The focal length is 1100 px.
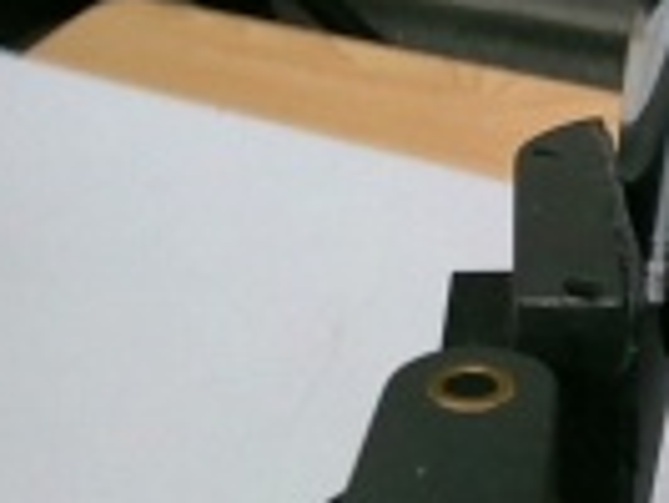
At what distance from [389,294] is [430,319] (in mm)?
23

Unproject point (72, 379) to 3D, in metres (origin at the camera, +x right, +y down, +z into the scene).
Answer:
(-0.093, 0.046, 0.438)

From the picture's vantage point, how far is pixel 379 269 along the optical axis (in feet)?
1.427

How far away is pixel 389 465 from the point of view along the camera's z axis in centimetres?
6.5

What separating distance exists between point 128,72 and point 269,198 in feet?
0.625

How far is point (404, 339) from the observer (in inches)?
15.88

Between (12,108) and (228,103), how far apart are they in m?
0.112

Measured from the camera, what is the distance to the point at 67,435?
41.6 centimetres

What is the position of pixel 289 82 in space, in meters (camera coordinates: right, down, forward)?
(-0.022, -0.090, 0.591)

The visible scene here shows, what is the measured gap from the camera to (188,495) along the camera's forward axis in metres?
0.380

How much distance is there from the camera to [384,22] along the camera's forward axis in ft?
5.959

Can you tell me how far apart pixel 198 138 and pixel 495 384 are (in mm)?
477

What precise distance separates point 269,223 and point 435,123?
10.3cm

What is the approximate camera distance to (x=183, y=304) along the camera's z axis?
0.453 m

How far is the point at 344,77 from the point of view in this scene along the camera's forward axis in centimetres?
58.0

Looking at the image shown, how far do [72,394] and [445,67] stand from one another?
0.248m

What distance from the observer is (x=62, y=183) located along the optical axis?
540mm

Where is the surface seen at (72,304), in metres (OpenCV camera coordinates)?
(-0.101, 0.020, 0.472)
